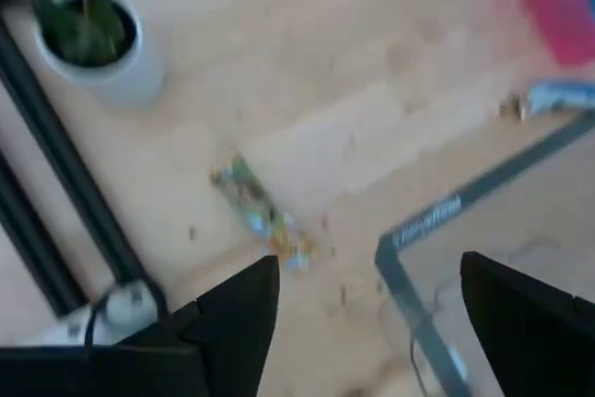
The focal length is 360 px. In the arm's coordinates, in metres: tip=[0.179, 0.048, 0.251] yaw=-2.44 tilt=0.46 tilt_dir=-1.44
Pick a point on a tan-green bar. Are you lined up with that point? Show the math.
Tan-green bar: at (259, 215)
Spot straight below the gripper: (280, 231)
Offset right in the picture ≈ -0.020 m
Offset up in the picture ≈ 0.015 m
Picture right, in the arm's axes = (cos(yaw), sin(yaw)) = (cos(-2.44), sin(-2.44)) = (-0.764, -0.645)
Picture up, in the arm's axes = (-sin(yaw), cos(yaw)) = (0.645, -0.764)
Move = offset right * picture right + offset up * picture up = -0.020 * (-0.764, -0.645) + 0.015 * (0.645, -0.764) = (0.025, 0.001) m
New position = tip + move = (0.179, 0.048) + (0.025, 0.001) = (0.204, 0.049) m
Distance to move = sqrt(0.025^2 + 0.001^2) = 0.025 m
Lined up (within 0.02 m)? 0.025 >= 0.02, so no
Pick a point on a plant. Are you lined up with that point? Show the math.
Plant: at (89, 44)
Spot straight below the gripper: (280, 231)
Offset right in the picture ≈ -0.148 m
Offset up in the picture ≈ 0.143 m
Picture right, in the arm's axes = (cos(yaw), sin(yaw)) = (cos(-2.44), sin(-2.44)) = (-0.764, -0.645)
Picture up, in the arm's axes = (-sin(yaw), cos(yaw)) = (0.645, -0.764)
Move = offset right * picture right + offset up * picture up = -0.148 * (-0.764, -0.645) + 0.143 * (0.645, -0.764) = (0.205, -0.014) m
New position = tip + move = (0.179, 0.048) + (0.205, -0.014) = (0.384, 0.034) m
Distance to move = sqrt(0.205^2 + (-0.014)^2) = 0.205 m
Lined up (within 0.02 m)? 0.205 >= 0.02, so no
